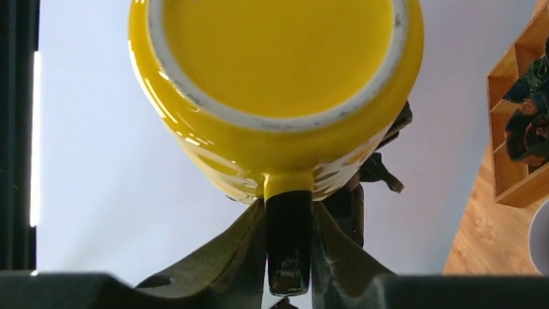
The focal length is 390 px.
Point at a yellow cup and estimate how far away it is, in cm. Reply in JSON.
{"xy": [278, 35], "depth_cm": 9.9}
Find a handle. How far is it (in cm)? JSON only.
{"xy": [286, 191], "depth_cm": 11.0}
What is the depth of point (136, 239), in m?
0.895
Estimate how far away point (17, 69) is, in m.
2.119
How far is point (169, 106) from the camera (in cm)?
9.7
